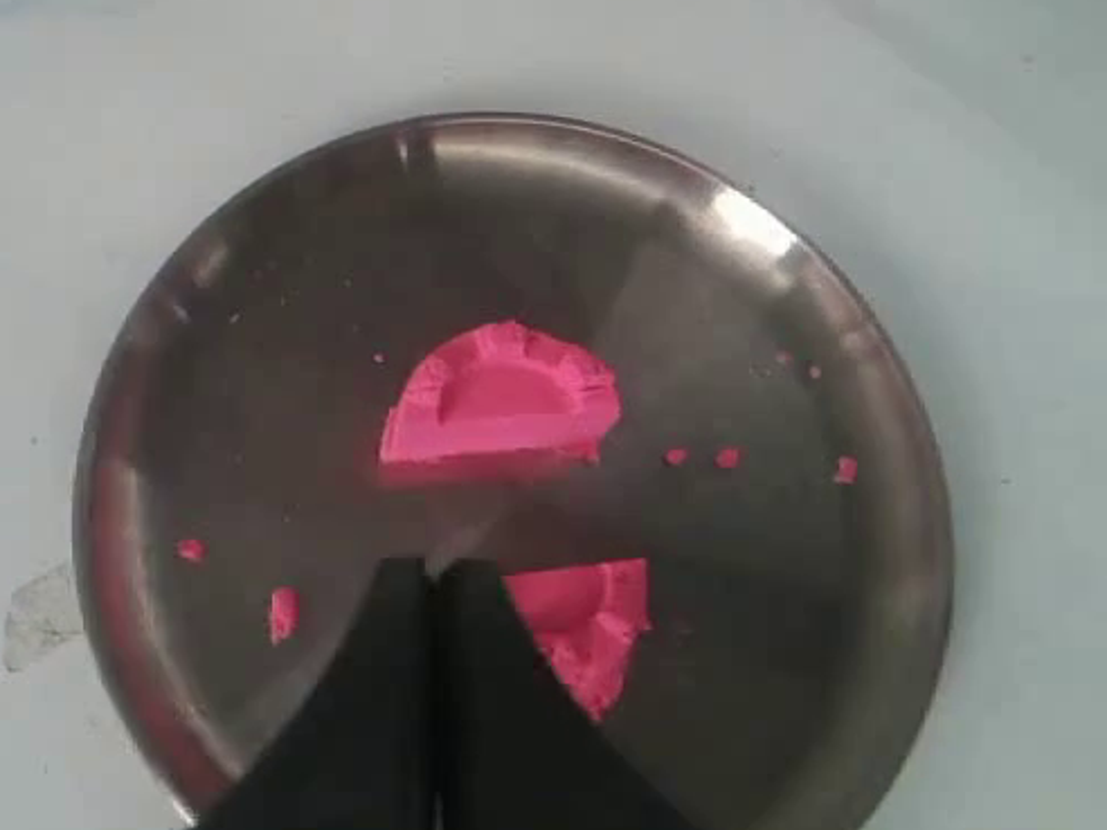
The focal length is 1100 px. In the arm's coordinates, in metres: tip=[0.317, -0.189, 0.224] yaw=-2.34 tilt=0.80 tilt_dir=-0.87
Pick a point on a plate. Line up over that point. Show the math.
Plate: pixel (786, 534)
Going straight down, the gripper lands at: (352, 776)
Error right in the picture: about 0.132 m
Error up in the picture: about 0.071 m
Picture right, in the arm's axes = (cos(yaw), sin(yaw)) = (cos(-2.34), sin(-2.34)) = (-0.696, -0.718)
Picture up, in the arm's axes = (-sin(yaw), cos(yaw)) = (0.718, -0.696)
Move = error right * picture right + error up * picture up = 0.132 * (-0.696, -0.718) + 0.071 * (0.718, -0.696) = (-0.041, -0.144) m
New position = tip + move = (0.317, -0.189) + (-0.041, -0.144) = (0.276, -0.333) m
Distance to move = sqrt((-0.041)^2 + (-0.144)^2) = 0.150 m
Lined up before moving (within 0.02 m)? 0.150 >= 0.02, so no
